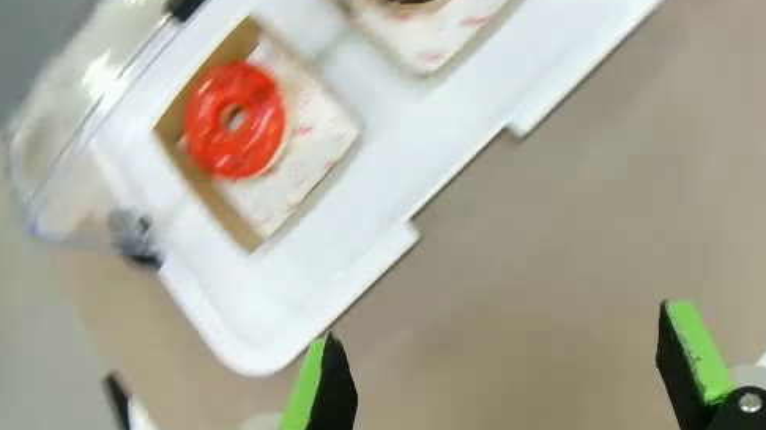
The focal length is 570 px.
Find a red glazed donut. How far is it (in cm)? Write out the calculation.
Location: (235, 115)
Endpoints: (211, 170), (261, 71)
Apparent size = sqrt((261 - 211)^2 + (170 - 71)^2) = 111 px
True size ≈ 8.4 cm
Distance = focal length * true size / apparent size = 570 * 8.4 / 111 = 43.1 cm
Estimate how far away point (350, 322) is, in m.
0.42
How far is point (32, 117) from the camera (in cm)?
29.5
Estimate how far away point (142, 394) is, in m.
0.43
